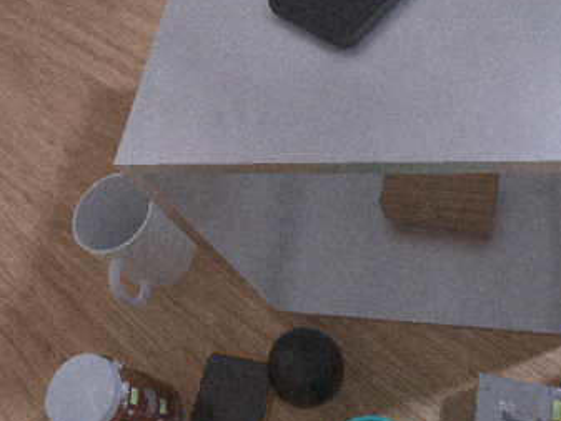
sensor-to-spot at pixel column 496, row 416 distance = 44.9cm
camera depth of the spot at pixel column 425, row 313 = 53.0cm
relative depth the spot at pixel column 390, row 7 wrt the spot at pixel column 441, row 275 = -21.9cm
